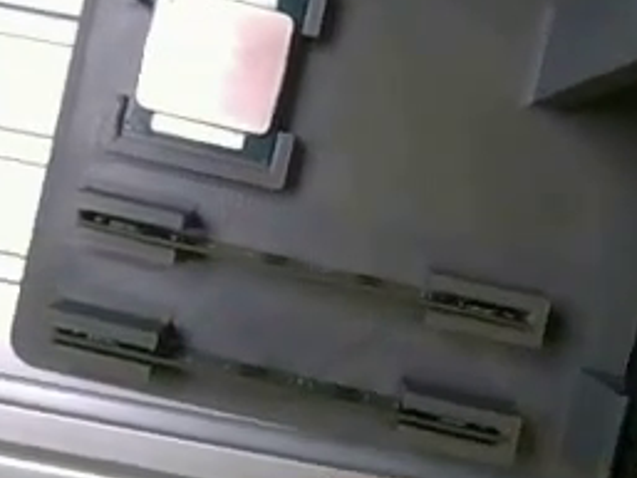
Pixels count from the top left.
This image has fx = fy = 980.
(1) From this vantage point, how far off is the grey tray at (x=422, y=157)?
Solution: Approx. 306 millimeters.
(2) need distance the ram at (x=313, y=268) to the surface at (x=135, y=422)
Solution: Approx. 79 millimeters.
(3) I need the actual distance from the surface at (x=288, y=226) to the grey tray at (x=422, y=157), not the on-screen one.
Solution: Approx. 47 millimeters.
